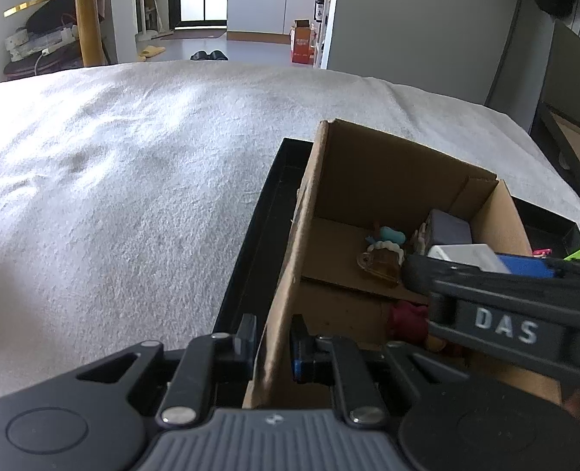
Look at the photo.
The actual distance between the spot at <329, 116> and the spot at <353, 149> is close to 25.7 cm.
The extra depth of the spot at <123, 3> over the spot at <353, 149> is 93.3 cm.
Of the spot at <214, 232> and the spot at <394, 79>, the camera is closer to the spot at <214, 232>.
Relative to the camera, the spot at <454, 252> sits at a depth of 14.6 cm.
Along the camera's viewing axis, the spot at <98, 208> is 25.7 cm out.
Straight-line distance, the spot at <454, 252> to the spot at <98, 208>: 28.2 cm.
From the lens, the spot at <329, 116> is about 44.2 cm away.
